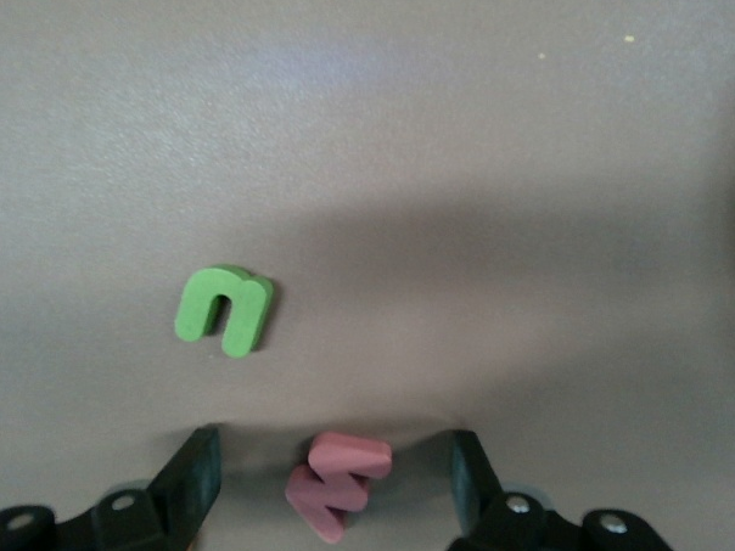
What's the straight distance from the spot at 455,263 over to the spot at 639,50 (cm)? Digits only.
7.6
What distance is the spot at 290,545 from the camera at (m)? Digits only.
0.157
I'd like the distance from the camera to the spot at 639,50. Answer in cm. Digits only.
12.6
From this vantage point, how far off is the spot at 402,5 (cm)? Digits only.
12.6
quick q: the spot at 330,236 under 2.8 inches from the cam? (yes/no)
No
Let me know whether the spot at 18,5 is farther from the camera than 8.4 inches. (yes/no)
No
